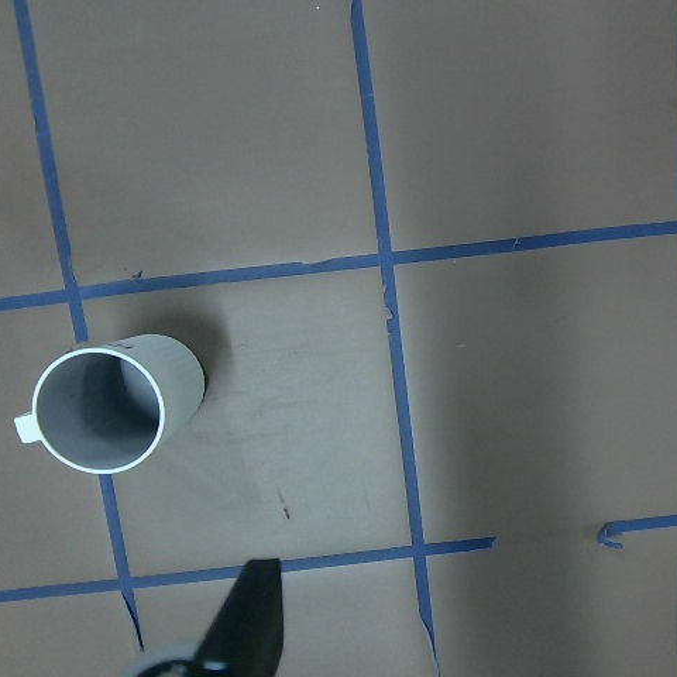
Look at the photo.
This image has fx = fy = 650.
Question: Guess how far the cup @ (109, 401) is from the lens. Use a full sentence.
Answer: The camera's distance to the cup @ (109, 401) comes out to 50.2 centimetres.

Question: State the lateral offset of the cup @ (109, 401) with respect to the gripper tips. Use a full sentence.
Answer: The arm's lateral step to align the jaws with the cup @ (109, 401) is 25.8 centimetres left.

